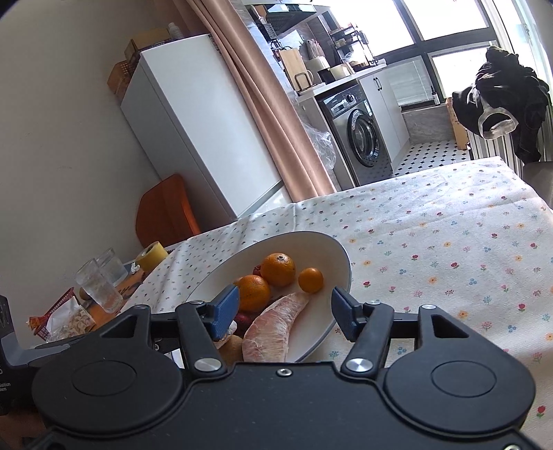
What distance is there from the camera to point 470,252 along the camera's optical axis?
190mm

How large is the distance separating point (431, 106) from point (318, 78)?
1.167 meters

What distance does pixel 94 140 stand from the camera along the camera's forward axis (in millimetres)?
1052

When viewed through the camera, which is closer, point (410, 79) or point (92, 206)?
point (92, 206)

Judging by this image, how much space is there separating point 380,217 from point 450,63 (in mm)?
2475

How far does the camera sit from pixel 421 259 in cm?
22.2

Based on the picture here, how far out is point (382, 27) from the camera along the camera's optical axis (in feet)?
5.973

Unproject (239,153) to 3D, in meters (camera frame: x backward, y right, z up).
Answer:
(-1.080, -0.191, 0.326)

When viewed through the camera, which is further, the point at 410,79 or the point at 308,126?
the point at 410,79

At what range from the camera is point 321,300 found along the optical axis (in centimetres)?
23.2

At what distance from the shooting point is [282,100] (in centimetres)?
113.5

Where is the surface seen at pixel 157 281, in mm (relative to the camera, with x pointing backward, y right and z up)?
(-481, -260, -109)

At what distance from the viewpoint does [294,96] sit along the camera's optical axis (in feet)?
4.372

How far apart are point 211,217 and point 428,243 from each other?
1042 mm

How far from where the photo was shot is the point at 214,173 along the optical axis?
0.999 meters

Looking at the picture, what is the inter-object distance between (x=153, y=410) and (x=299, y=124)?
1289 millimetres

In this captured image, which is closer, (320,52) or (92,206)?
(92,206)
